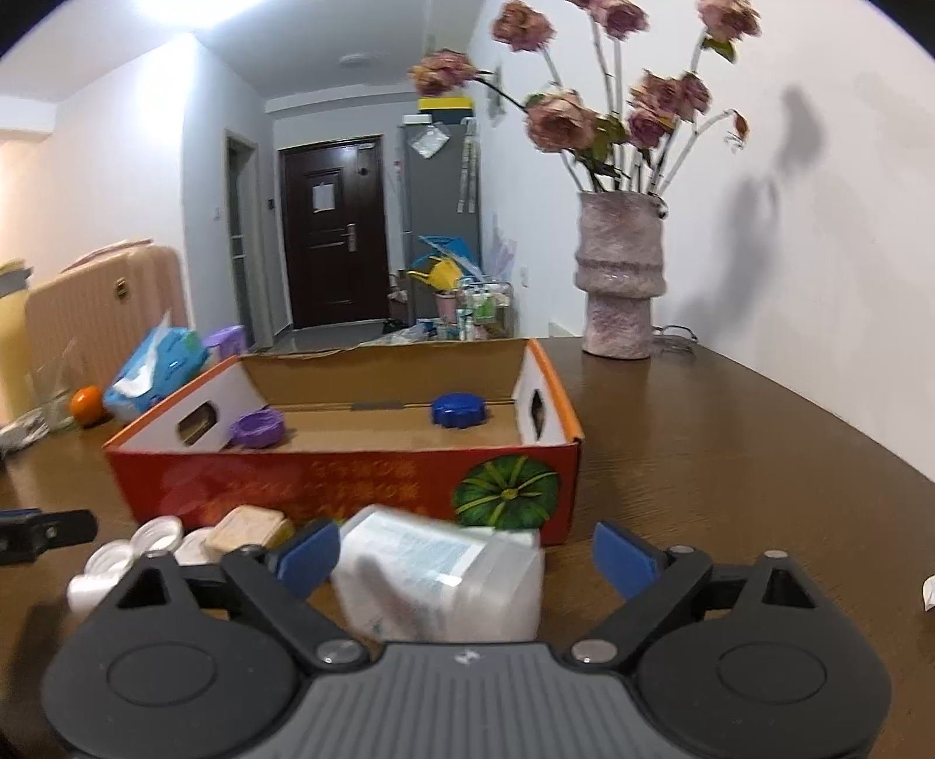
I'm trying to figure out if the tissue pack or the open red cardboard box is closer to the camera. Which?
the open red cardboard box

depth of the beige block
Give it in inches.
around 8.8 inches

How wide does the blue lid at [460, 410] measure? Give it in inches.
around 2.1 inches

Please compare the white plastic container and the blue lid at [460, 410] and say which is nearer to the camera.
the white plastic container

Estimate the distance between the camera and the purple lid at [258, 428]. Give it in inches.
around 15.4 inches

